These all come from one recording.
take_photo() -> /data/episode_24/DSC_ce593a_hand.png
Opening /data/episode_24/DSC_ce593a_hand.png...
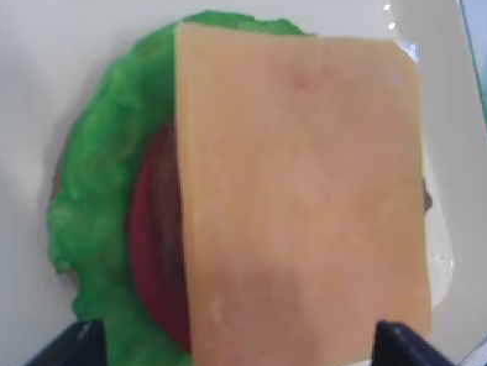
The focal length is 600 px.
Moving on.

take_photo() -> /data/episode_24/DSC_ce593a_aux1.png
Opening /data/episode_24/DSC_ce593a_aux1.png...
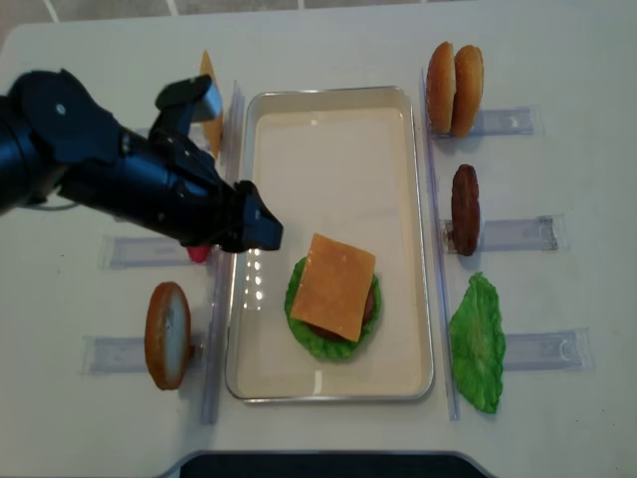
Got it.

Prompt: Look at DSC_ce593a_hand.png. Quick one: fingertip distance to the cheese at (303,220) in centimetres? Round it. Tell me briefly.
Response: 4 cm away.

